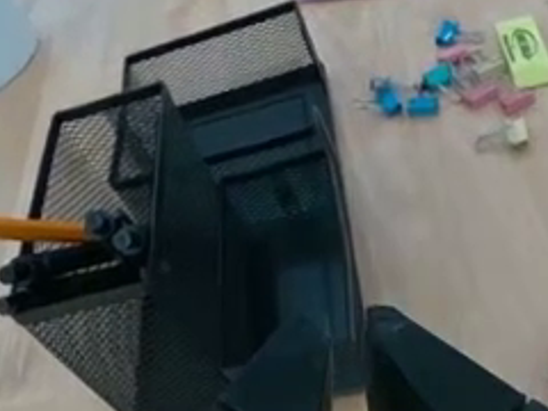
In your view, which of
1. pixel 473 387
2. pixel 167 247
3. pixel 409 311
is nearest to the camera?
pixel 473 387

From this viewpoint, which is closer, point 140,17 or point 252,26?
point 252,26

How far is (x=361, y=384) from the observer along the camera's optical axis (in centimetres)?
29.2

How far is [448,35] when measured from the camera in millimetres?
404

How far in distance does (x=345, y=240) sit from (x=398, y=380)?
0.228 meters

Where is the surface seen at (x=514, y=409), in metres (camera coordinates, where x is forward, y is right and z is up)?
(0.073, 0.024, -0.020)

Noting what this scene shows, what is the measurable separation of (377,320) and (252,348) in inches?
8.84

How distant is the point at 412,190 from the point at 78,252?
16.6 cm

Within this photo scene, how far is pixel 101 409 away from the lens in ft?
1.074

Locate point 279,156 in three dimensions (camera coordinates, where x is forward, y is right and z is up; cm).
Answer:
(32.4, 0.2, 2.1)

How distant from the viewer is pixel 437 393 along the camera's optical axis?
0.077 meters

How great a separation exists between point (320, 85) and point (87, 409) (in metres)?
0.205

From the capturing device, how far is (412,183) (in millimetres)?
350

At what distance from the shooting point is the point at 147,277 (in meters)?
0.241

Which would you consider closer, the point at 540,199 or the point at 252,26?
the point at 540,199

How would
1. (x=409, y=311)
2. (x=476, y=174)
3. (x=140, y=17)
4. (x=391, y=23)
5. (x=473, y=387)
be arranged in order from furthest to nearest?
(x=140, y=17)
(x=391, y=23)
(x=476, y=174)
(x=409, y=311)
(x=473, y=387)

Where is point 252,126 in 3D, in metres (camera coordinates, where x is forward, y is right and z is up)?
(0.398, -0.012, 0.042)

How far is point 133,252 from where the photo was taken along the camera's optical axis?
9.46 inches

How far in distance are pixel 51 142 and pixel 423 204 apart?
16.6cm

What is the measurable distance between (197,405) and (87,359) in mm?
55

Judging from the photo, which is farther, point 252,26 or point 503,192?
point 252,26

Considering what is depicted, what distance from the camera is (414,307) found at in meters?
0.308

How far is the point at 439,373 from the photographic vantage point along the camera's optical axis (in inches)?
3.24
